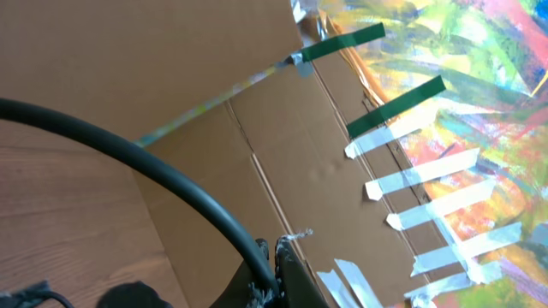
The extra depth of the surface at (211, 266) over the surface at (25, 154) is 0.255 metres.
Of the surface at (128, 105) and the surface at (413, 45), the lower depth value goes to the surface at (128, 105).
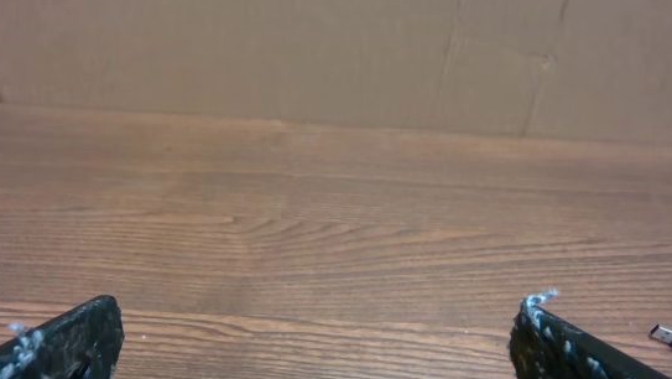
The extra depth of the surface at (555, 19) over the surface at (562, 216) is 0.099 metres.
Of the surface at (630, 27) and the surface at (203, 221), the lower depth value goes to the surface at (203, 221).
